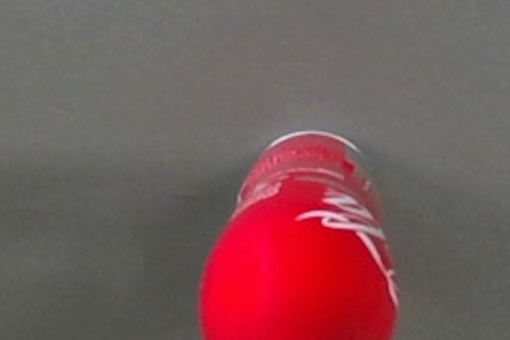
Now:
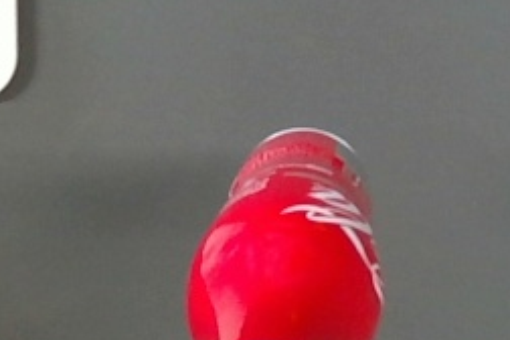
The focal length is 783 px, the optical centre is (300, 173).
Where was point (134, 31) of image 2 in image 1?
[25, 38]
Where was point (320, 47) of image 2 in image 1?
[350, 67]
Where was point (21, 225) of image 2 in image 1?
out of view
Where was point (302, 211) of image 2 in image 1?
moved
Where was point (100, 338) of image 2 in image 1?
out of view
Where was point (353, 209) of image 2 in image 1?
moved
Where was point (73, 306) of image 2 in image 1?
out of view
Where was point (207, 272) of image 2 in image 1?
moved
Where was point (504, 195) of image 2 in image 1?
out of view
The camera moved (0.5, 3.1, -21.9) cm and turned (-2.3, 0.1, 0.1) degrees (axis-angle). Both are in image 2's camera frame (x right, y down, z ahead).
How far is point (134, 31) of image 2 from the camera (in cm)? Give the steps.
Same point in image 1: (25, 38)
Lens distortion: small
With the camera's turn undone = (25, 38) rotated by (2.3, -0.1, -0.1) degrees = (21, 6)
Disparity in x = 21 − 134 = -113 px
Pixels from centre = 21 − 300 = -279 px
Depth = (focal length × move right − pixels from centre × move ahead) / disparity = (783 × 0.5 − (-279) × (-21.9)) / (-113) = (391.5 − 6110.1) / (-113) = -5718.6 / (-113) = 50.6 cm
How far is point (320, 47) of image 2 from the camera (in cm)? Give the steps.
Same point in image 1: (350, 67)
Lens distortion: small
With the camera's turn undone = (350, 67) rotated by (2.3, -0.1, -0.1) degrees = (349, 35)
Disparity in x = 349 − 320 = 29 px
Pixels from centre = 349 − 300 = 49 px
Depth = (focal length × move right − pixels from centre × move ahead) / disparity = (783 × 0.5 − 49 × (-21.9)) / 29 = (391.5 − (-1073.1)) / 29 = 1464.6 / 29 = 50.5 cm
